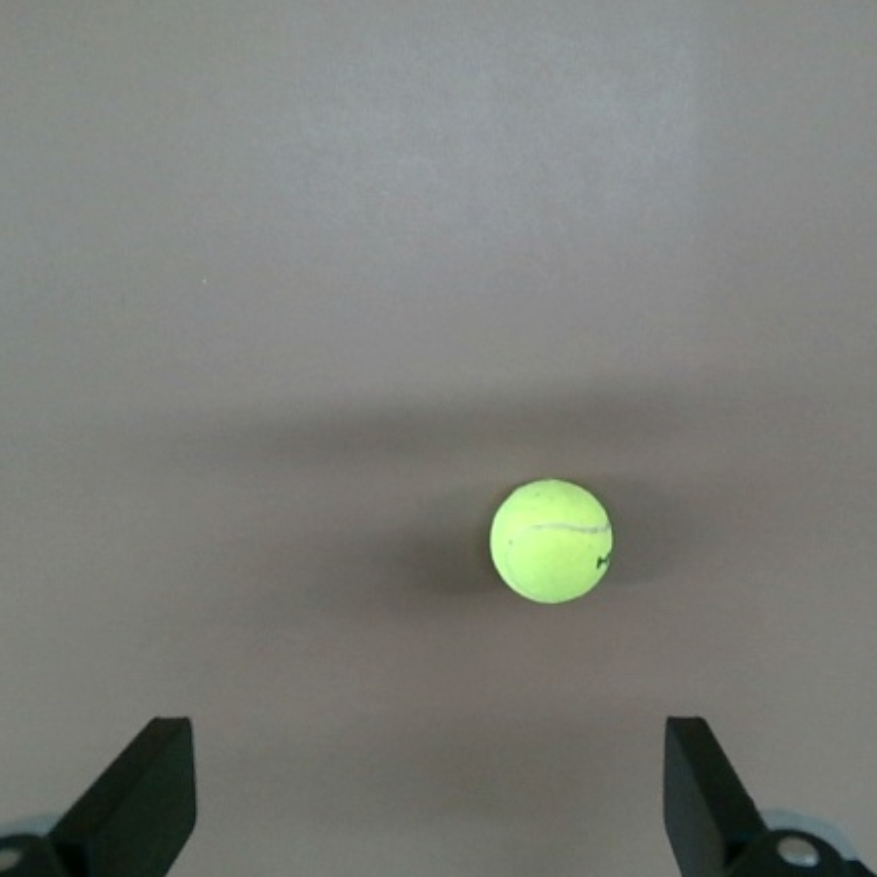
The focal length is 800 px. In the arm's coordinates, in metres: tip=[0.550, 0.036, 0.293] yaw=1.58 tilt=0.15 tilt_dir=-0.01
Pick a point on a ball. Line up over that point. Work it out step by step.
Ball: at (550, 534)
Spot straight below the gripper: (464, 416)
Gap right in the image ≈ 0.045 m
Gap up in the image ≈ -0.049 m
Image right, in the arm's axes = (cos(yaw), sin(yaw)) = (cos(1.58), sin(1.58)) = (-0.009, 1.000)
Image up, in the arm's axes = (-sin(yaw), cos(yaw)) = (-1.000, -0.009)
Move = gap right * image right + gap up * image up = 0.045 * (-0.009, 1.000) + (-0.049) * (-1.000, -0.009) = (0.049, 0.045) m
New position = tip + move = (0.550, 0.036) + (0.049, 0.045) = (0.599, 0.081) m
Length of the move = sqrt(0.049^2 + 0.045^2) = 0.067 m
Lined up to begin with (within 0.02 m)? 0.067 >= 0.02, so no
